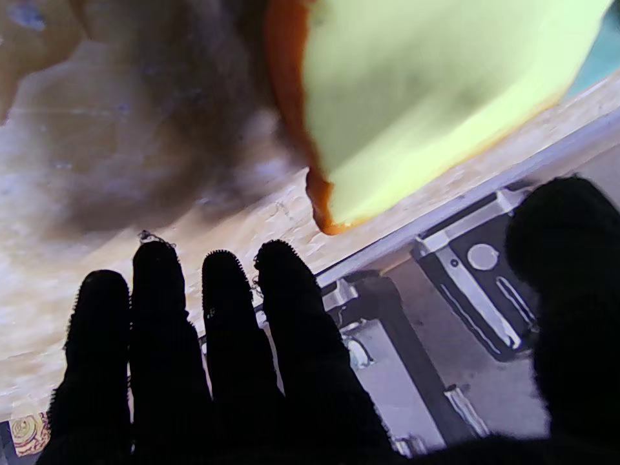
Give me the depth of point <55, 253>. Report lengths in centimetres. It's about 13.9 centimetres away.
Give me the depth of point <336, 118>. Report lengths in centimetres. It's about 8.9 centimetres away.
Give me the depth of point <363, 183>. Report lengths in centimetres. It's about 12.2 centimetres away.
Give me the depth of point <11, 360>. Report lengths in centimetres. It's about 22.0 centimetres away.
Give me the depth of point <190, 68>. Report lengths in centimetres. It's about 9.3 centimetres away.
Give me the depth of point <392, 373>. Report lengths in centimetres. It's about 29.2 centimetres away.
